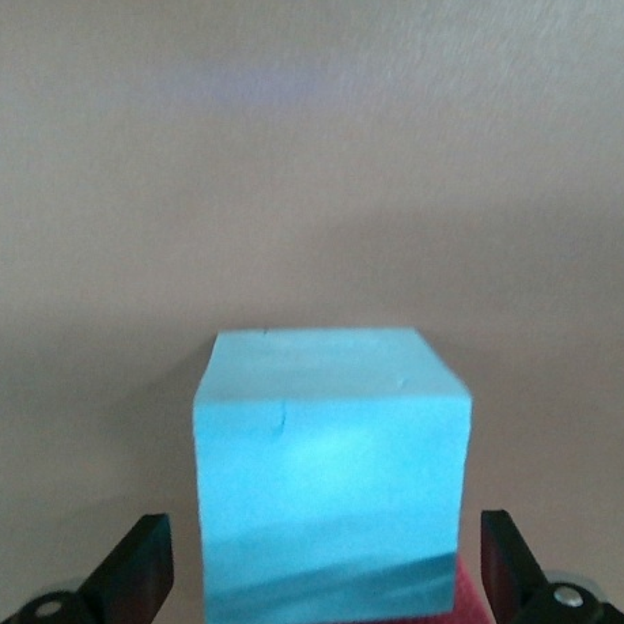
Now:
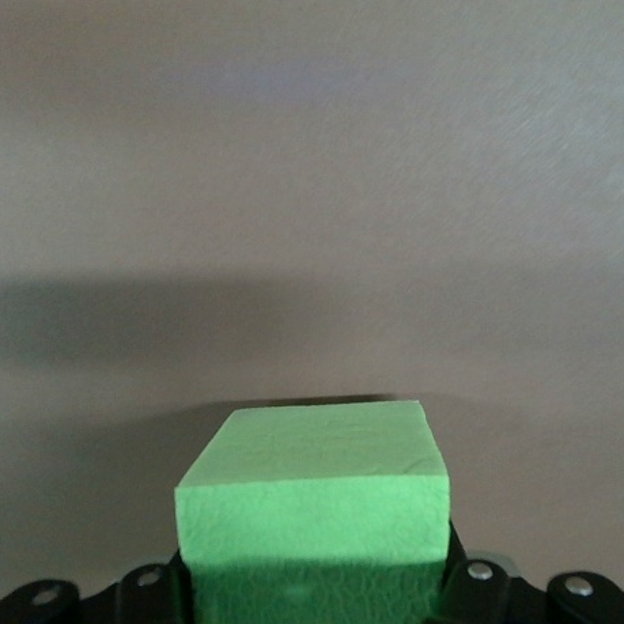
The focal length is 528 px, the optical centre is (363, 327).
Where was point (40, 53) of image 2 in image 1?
out of view
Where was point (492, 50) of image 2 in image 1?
out of view
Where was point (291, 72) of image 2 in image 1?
out of view
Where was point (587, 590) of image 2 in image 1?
on the gripper
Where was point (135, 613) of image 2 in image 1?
on the gripper
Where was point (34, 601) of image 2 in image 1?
on the gripper
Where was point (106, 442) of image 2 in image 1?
out of view
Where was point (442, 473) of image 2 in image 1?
moved
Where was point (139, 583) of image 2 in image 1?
on the gripper
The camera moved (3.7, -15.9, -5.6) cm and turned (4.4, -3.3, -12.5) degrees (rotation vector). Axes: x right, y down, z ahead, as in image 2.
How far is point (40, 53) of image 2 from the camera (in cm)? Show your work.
In image 1: out of view, so can't triangulate
Depth by eye ≈ 16.9 cm
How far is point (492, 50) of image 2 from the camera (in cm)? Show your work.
In image 1: out of view, so can't triangulate
Depth by eye ≈ 17.0 cm
